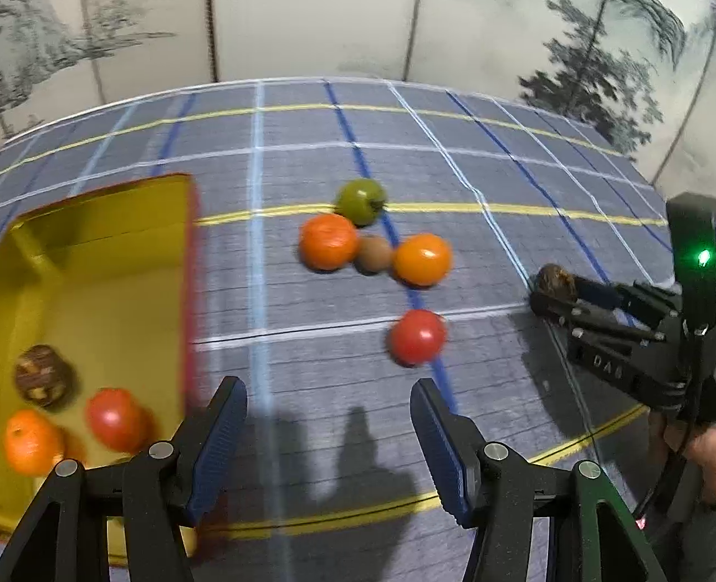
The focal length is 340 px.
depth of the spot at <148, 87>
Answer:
Approx. 716 millimeters.
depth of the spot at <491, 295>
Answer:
Approx. 237 millimeters.
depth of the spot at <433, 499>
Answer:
Approx. 150 millimeters.
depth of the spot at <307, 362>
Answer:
Approx. 189 millimeters.
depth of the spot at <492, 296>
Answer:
Approx. 238 millimeters.
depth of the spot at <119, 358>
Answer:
Approx. 169 millimeters.
